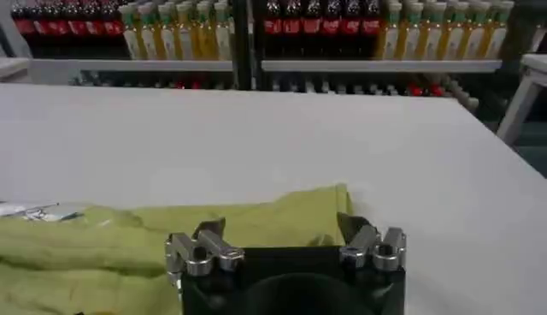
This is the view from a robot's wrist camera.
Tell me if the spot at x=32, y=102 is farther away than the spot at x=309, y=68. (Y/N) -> N
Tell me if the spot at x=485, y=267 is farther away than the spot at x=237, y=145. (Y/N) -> N
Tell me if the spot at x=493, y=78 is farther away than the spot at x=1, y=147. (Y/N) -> Y
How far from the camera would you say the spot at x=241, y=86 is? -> Approximately 105 cm
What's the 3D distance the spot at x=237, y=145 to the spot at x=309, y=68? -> Approximately 74 cm
